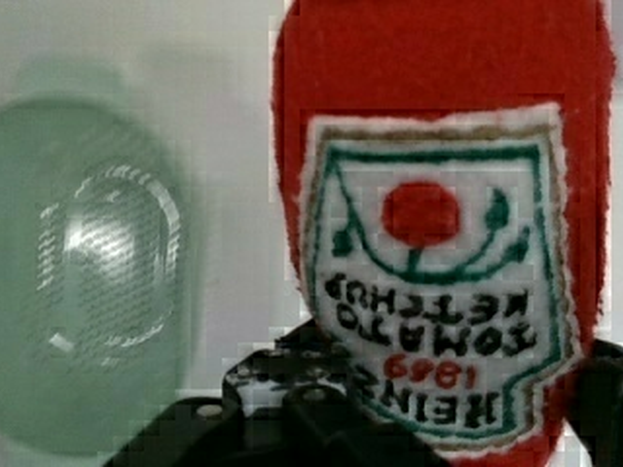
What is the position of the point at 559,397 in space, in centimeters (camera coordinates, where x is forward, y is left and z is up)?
(13.9, -5.7, -3.8)

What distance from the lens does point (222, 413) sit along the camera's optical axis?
4.05 inches

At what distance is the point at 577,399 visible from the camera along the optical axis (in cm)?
13.8

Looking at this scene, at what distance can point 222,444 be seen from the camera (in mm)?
98

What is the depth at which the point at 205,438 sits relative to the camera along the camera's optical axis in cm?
9.6

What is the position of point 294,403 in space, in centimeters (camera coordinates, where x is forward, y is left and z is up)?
(10.7, 0.3, -3.0)

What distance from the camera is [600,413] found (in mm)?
129

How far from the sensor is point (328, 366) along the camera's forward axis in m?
0.124

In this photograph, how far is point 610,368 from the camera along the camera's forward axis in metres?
0.126

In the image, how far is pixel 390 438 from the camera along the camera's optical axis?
3.44 inches

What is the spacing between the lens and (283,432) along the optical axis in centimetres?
10.8
